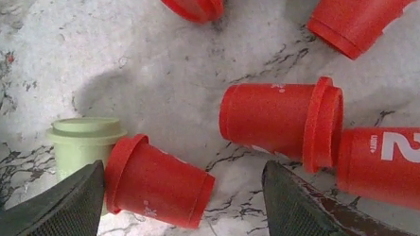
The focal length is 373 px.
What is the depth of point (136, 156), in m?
0.152
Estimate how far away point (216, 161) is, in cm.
17.2
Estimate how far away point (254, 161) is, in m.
0.167
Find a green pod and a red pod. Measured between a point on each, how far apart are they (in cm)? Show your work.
Green pod: at (79, 141), depth ≈ 15.5 cm
Red pod: at (159, 183), depth ≈ 14.8 cm
Gap in the image plane ≈ 3.8 cm
Depth gap = 15.5 − 14.8 = 0.7 cm
Total distance = √(gap in the image plane² + depth gap²) = √(3.8² + 0.7²) = 3.9 cm
